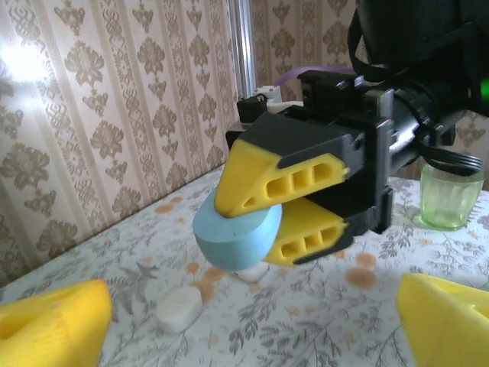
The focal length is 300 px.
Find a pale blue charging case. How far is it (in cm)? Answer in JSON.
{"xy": [233, 244], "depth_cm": 13.5}
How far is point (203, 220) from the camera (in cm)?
15.0
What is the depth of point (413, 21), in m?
0.176
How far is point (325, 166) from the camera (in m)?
0.146
